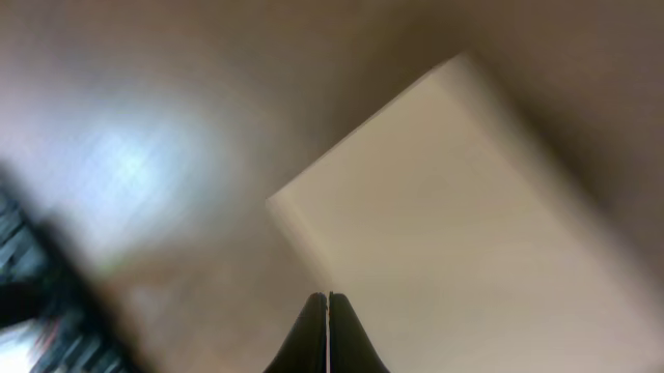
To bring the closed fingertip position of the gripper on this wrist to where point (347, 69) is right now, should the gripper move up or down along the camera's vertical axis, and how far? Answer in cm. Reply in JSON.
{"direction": "up", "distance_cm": 14.3}

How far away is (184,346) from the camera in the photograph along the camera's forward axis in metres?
0.36

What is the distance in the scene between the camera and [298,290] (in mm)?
327

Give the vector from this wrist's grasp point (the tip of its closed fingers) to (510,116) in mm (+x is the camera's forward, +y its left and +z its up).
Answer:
(181, -150, 92)

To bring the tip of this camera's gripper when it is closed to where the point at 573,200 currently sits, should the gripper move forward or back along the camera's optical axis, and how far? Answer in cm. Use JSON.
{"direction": "forward", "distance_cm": 16.9}

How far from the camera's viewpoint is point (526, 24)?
10.77 inches

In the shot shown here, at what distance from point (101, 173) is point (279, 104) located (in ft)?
0.79

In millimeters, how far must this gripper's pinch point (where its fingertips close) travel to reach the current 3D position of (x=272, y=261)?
250

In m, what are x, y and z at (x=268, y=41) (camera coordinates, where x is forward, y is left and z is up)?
(0.338, 0.061, 0.145)

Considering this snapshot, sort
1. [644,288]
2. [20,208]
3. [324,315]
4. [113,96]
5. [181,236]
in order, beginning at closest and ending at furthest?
1. [324,315]
2. [644,288]
3. [181,236]
4. [113,96]
5. [20,208]

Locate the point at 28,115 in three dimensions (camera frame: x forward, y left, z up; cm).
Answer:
(43.3, 39.0, 9.1)

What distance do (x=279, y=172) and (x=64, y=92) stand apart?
31.1 cm

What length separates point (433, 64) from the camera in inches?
11.56

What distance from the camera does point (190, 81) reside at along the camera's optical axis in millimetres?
364

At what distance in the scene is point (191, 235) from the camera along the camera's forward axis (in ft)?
1.19

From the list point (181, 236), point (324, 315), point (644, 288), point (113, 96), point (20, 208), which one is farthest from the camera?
point (20, 208)

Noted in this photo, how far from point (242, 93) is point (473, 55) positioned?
0.727 ft

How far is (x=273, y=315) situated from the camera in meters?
0.33

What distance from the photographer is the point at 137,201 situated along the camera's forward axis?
1.253ft

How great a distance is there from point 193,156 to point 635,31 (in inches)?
15.85

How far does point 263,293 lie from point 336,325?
0.930 ft

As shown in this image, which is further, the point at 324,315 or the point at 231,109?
the point at 231,109

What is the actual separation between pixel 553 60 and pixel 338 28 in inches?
7.27

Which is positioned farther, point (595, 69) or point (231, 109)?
point (231, 109)

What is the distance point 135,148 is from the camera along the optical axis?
38.4cm

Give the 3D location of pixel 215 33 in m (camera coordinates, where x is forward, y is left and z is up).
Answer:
(0.355, 0.121, 0.161)

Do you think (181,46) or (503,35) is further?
(181,46)
